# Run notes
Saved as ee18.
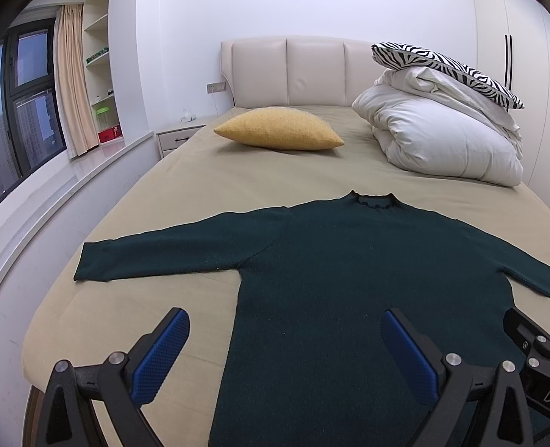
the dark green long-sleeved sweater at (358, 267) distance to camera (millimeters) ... 327
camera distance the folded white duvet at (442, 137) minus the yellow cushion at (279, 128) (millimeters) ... -195
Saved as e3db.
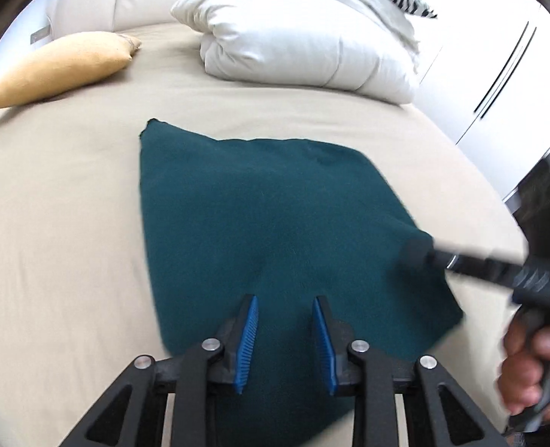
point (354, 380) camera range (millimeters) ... 58
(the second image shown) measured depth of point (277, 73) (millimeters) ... 360
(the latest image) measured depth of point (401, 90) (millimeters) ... 503
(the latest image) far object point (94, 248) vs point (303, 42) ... point (303, 42)
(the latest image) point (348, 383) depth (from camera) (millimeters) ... 58
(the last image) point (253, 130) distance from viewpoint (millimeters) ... 298
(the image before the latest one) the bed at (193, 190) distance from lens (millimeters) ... 558
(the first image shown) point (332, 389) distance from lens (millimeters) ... 189
